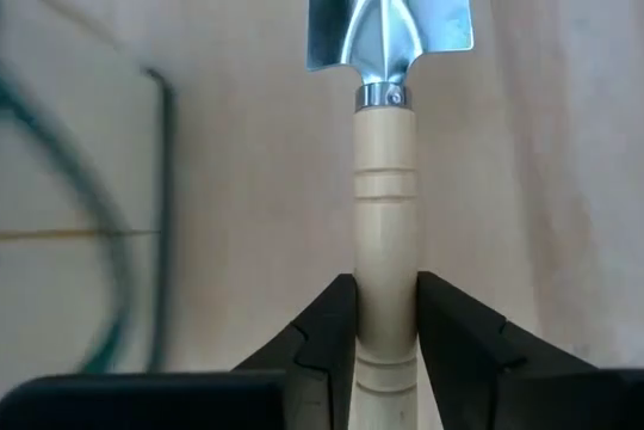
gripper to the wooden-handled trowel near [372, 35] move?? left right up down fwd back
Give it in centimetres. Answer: left: 0.3 / up: 6.6 / forward: 1.4
